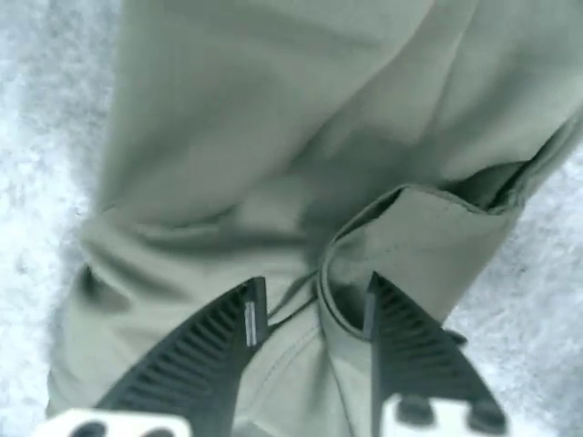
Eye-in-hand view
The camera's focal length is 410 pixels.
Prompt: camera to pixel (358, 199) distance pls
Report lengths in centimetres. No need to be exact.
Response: The camera is 14 cm from pixel (358, 199).

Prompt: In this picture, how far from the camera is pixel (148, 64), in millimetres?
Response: That's 111 mm.

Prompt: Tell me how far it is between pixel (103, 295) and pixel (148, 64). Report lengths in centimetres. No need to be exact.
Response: Looks like 7 cm.

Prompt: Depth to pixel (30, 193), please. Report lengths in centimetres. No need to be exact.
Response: The camera is 15 cm from pixel (30, 193).

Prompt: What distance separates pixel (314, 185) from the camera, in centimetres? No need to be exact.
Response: 13 cm, roughly.

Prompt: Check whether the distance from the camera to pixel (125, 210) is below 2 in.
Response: No

